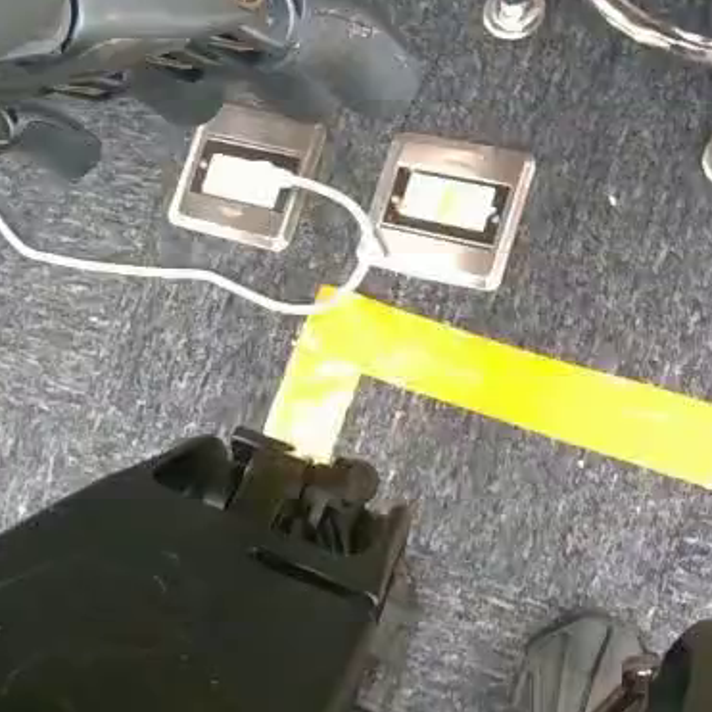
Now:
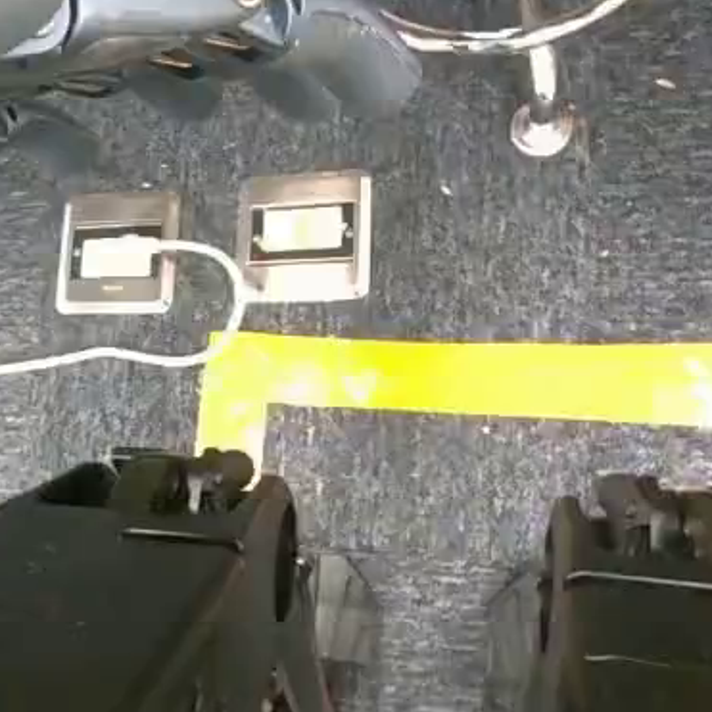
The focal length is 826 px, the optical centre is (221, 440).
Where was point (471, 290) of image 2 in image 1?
[607, 314]
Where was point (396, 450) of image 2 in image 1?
[480, 457]
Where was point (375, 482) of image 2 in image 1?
[450, 484]
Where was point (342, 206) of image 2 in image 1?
[496, 188]
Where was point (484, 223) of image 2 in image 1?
[643, 247]
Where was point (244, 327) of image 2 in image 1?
[359, 289]
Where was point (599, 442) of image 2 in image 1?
[697, 508]
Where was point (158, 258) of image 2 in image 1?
[286, 193]
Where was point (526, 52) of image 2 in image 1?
out of view
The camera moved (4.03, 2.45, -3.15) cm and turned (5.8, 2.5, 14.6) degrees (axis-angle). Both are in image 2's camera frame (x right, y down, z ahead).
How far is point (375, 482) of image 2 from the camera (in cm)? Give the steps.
In image 1: (450, 484)
Lens distortion: small
With the camera's turn undone = (450, 484) rotated by (-5.8, -2.5, -14.6) degrees = (428, 512)
Parallax in x = 428 - 375 = 53 px
Pixels from centre = 428 - 221 = 207 px
Depth = (focal length · move right - pixels from centre · move ahead) / parallax = (826 · 4.03 - 207 · (-3.15)) / 53 = (3328.78 - (-652.05)) / 53 = 3980.83 / 53 = 75.1 cm
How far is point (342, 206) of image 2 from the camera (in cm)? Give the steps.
In image 1: (496, 188)
Lens distortion: small
With the camera's turn undone = (496, 188) rotated by (-5.8, -2.5, -14.6) degrees = (391, 225)
Parallax in x = 391 - 342 = 49 px
Pixels from centre = 391 - 221 = 170 px
Depth = (focal length · move right - pixels from centre · move ahead) / parallax = (826 · 4.03 - 170 · (-3.15)) / 49 = (3328.78 - (-535.5)) / 49 = 3864.28 / 49 = 78.9 cm
